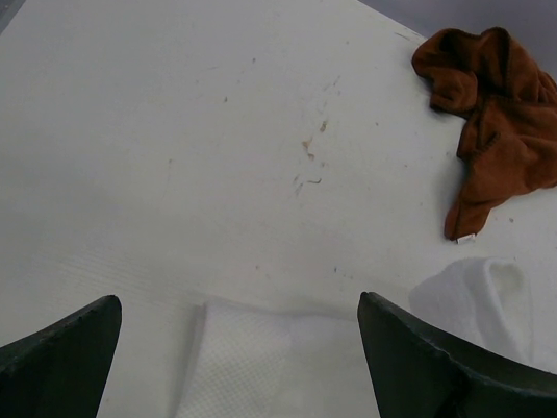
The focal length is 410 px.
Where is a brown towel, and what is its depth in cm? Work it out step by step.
Location: (523, 145)
Edges: (487, 30), (519, 194)
Span in pixels = √((519 − 487)² + (194 − 30)²) = 167 px
True span ≈ 19.2 cm
Depth = focal length × true span ÷ span in pixels = 410 × 19.2 ÷ 167 = 47.1 cm
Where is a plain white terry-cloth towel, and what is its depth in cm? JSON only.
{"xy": [278, 403], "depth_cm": 33.3}
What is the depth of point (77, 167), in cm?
34.3
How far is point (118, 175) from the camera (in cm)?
35.1
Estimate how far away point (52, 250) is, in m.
0.32
